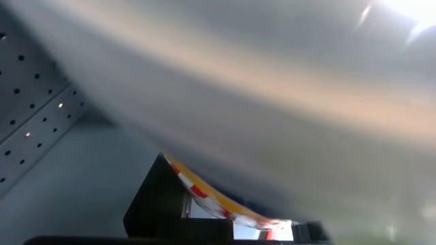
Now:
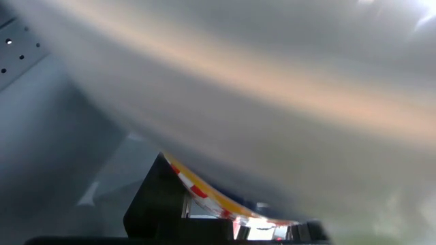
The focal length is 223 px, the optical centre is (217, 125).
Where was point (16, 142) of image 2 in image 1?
[66, 196]
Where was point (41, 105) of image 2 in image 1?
[86, 159]
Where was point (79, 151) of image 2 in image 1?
[120, 202]
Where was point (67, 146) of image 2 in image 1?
[109, 198]
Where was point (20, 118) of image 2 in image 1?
[68, 172]
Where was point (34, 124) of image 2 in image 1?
[80, 178]
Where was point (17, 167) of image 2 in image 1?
[68, 220]
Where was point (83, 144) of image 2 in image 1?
[123, 195]
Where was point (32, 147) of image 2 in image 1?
[79, 200]
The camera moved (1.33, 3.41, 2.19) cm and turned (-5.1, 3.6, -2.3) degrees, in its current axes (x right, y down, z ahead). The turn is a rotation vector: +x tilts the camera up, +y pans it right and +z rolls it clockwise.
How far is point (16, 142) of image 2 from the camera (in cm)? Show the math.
In image 1: (66, 196)
Lens distortion: small
Without the rotation = (66, 196) rotated by (5.1, -3.6, 2.3) degrees = (46, 171)
Shift in x = 46 − 16 = 30 px
Pixels from centre = 46 − 217 = -171 px
Depth = (focal length × move right − pixels from centre × move ahead) / shift = (223 × 1.33 − (-171) × 2.19) / 30 = (296.59 − (-374.49)) / 30 = 671.08 / 30 = 22.4 cm
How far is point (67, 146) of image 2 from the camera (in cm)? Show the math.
In image 1: (109, 198)
Lens distortion: small
Without the rotation = (109, 198) rotated by (5.1, -3.6, 2.3) degrees = (92, 174)
Shift in y = 174 − 146 = 28 px
Pixels from centre = 174 − 125 = 49 px
Depth = (focal length × move down − pixels from centre × move ahead) / shift = (223 × 3.41 − 49 × 2.19) / 28 = (760.43 − 107.31) / 28 = 653.12 / 28 = 23.3 cm
